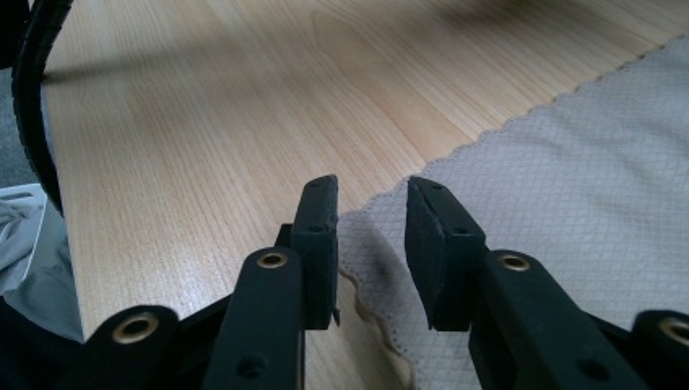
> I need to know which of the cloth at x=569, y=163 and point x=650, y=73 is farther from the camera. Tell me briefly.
Of the cloth at x=569, y=163 and point x=650, y=73, the one farther from the camera is point x=650, y=73.
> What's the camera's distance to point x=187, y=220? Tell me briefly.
From the viewpoint of this photo, point x=187, y=220 is 12.8cm away.
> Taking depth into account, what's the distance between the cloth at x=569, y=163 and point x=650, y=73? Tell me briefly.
The distance separating the cloth at x=569, y=163 and point x=650, y=73 is roughly 7.2cm.
